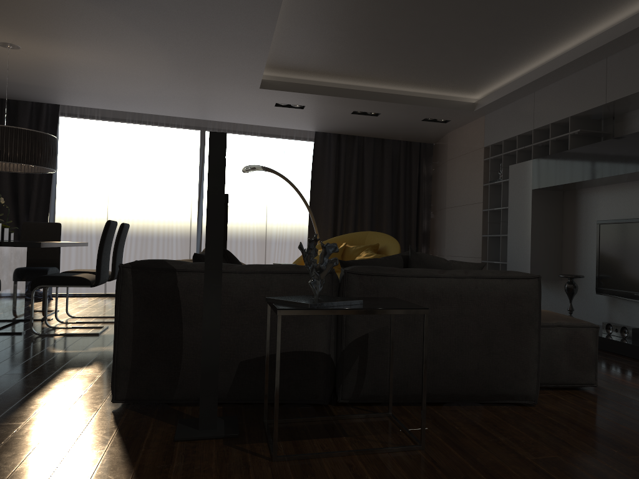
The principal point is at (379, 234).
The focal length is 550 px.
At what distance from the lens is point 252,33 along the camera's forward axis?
4.46 metres

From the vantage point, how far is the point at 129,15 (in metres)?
4.16

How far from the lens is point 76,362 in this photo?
355 cm

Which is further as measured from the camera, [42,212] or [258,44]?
[42,212]

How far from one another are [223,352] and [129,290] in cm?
53

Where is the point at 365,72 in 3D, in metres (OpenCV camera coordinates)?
(-0.16, -1.75, 5.96)

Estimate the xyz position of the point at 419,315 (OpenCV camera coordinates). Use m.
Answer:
(0.19, 0.41, 2.74)

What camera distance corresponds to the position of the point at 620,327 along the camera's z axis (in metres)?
4.55

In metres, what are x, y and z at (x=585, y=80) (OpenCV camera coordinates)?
(1.88, -1.41, 5.02)

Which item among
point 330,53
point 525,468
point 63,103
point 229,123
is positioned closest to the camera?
point 525,468

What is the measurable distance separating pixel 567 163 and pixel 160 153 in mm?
5583

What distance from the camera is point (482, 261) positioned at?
6874 mm

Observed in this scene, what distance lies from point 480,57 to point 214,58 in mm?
2535

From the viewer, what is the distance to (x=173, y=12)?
408cm

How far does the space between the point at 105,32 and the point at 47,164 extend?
1.30 metres

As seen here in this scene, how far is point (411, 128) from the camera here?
307 inches

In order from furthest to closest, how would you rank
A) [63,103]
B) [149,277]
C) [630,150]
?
[63,103], [630,150], [149,277]

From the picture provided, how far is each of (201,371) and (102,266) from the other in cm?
285

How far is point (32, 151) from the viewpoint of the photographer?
4706 mm

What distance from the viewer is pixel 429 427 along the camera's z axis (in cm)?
246

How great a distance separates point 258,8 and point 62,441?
307cm

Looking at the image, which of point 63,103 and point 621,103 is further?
point 63,103

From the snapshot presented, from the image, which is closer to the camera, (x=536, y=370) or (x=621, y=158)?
(x=536, y=370)
